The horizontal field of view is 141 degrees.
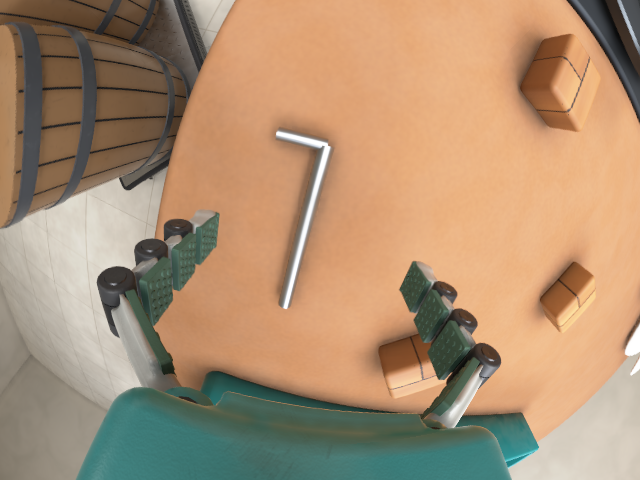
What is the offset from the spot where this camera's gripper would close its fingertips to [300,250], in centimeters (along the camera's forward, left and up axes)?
(5.0, 1.2, 0.0)

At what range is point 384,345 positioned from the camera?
256mm

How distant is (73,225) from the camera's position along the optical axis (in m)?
0.975

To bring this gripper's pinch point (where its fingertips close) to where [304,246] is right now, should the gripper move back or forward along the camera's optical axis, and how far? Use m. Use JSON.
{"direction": "forward", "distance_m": 0.050}

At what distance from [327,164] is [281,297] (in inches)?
4.65

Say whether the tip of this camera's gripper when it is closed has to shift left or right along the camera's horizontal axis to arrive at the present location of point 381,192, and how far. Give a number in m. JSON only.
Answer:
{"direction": "right", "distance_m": 0.050}

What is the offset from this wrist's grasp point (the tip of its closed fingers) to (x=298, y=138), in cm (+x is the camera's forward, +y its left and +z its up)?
(1.6, 1.2, 7.6)

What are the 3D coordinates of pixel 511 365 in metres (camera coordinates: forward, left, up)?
(0.303, -0.306, -0.200)

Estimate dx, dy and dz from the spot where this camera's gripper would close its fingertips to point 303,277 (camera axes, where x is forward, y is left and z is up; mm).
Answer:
(74, 11, -24)

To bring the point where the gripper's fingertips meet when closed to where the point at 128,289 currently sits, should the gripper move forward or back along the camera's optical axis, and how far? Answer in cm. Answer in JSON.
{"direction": "back", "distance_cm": 8.1}

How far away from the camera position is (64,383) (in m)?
1.828

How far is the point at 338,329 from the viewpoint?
25.0cm

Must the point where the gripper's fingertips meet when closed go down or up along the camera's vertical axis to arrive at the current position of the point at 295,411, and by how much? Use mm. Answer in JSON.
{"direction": "down", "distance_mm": 26}

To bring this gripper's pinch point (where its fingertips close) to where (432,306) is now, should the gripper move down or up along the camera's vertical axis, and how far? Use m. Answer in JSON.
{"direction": "down", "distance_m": 0.025}

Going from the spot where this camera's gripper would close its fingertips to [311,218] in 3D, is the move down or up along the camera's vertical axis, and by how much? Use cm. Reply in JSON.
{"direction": "up", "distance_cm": 2.4}

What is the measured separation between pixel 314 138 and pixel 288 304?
0.139 m

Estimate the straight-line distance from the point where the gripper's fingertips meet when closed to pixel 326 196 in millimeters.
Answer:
61

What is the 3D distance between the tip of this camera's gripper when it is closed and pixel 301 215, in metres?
0.049

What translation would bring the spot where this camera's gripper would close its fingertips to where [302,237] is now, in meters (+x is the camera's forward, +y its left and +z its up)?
(0.045, 0.010, 0.010)
